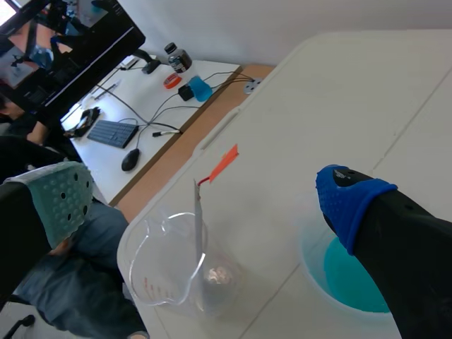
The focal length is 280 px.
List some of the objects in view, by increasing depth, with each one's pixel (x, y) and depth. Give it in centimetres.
clear bowl: [316, 236]; 29.6 cm
clear plastic measuring cup: [169, 268]; 30.3 cm
orange flag: [229, 157]; 43.4 cm
dark bottle: [179, 59]; 90.6 cm
black computer mouse: [130, 162]; 99.0 cm
computer monitor: [53, 53]; 112.3 cm
black keyboard: [119, 135]; 118.6 cm

